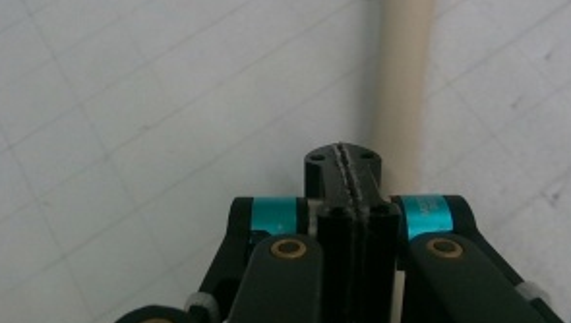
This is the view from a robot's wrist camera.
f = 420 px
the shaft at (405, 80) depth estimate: 122 mm.
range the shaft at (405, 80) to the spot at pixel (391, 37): 15 mm.
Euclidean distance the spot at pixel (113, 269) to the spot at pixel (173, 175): 30 mm.
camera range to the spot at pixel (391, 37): 126 mm.
